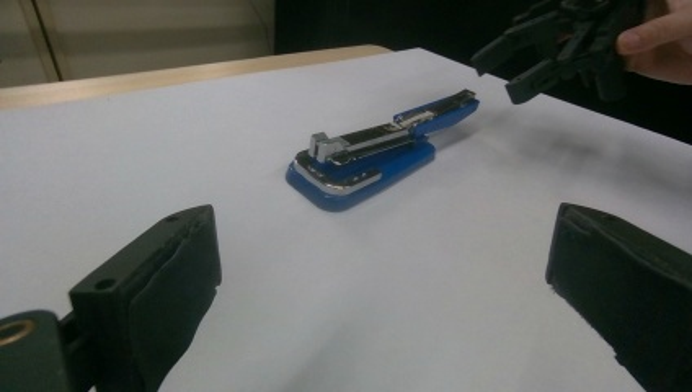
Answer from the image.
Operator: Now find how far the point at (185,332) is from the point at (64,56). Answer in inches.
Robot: 60.2
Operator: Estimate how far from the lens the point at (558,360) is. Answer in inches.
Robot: 7.0
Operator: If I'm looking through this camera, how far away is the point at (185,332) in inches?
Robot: 3.0
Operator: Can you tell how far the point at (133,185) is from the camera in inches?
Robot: 9.0
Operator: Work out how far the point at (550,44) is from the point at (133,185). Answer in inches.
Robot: 15.1
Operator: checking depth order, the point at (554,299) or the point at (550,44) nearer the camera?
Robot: point at (554,299)
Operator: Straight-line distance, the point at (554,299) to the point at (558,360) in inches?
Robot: 1.6
